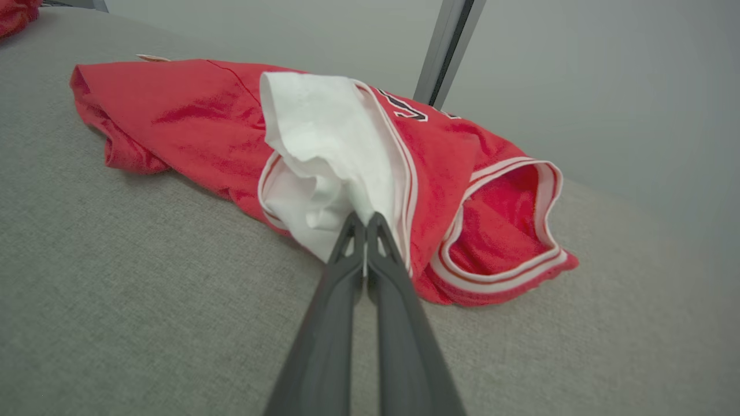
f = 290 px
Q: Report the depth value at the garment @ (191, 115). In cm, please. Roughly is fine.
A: 20 cm
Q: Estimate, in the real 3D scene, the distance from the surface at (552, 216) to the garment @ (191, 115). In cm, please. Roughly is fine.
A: 30 cm
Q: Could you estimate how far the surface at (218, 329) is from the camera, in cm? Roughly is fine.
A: 14 cm
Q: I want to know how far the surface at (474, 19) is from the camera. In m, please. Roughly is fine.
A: 0.47 m
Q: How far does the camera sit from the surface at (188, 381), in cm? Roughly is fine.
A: 12 cm
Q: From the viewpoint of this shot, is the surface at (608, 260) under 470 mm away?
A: yep
